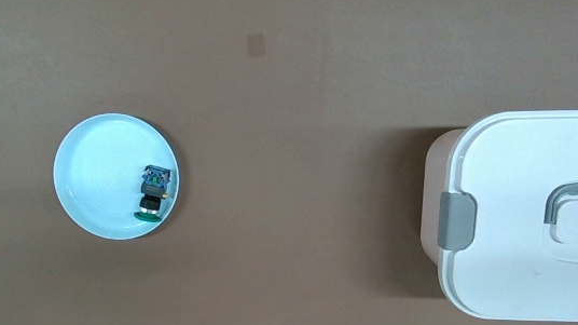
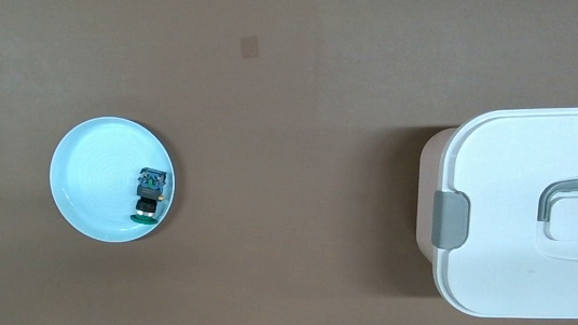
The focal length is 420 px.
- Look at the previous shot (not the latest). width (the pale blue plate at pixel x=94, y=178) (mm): 185
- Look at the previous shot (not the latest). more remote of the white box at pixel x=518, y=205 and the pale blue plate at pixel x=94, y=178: pale blue plate
